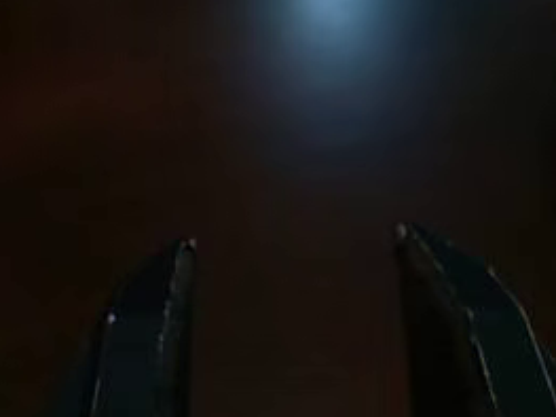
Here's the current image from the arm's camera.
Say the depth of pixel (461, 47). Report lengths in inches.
11.2in

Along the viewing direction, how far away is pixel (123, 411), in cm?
7.4cm

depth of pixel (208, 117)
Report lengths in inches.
10.5in

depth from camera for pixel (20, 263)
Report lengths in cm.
23.0cm

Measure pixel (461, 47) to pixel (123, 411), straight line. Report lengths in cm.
23.4cm

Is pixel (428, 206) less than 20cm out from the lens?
no

